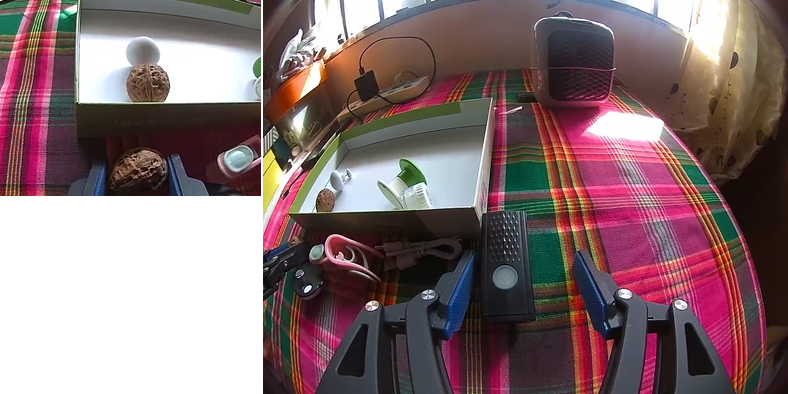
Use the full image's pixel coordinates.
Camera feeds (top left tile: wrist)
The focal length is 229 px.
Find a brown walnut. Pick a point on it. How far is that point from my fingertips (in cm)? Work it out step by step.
Where the fingertips would meet: at (135, 162), depth ≈ 13.1 cm
Brown walnut: at (138, 177), depth ≈ 10.3 cm
Ahead = object depth - fingertip depth = 10.3 - 13.1 = -2.8 cm
Right of the fingertips ≈ 0.1 cm
Down from the fingertips ≈ 0.0 cm
Straight-line distance = sqrt(ahead^2 + right^2 + down^2) = sqrt((-2.8)^2 + 0.1^2 + 0.0^2) = 2.8 cm
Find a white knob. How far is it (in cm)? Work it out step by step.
Position in the image: (142, 50)
Opposite edges: (126, 52), (159, 49)
Size in pixels = sqrt((159 - 126)^2 + (52 - 49)^2) = 33 px
Physical size ≈ 2.5 cm
Distance = focal length * physical size / size in pixels = 229 * 2.5 / 33 = 17.3 cm
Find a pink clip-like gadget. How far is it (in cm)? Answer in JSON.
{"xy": [259, 153], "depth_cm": 13.2}
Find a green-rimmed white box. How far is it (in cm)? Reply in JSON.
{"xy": [192, 116], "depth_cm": 13.2}
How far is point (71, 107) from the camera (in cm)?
14.8
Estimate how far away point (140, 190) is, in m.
0.10
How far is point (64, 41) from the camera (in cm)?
18.5
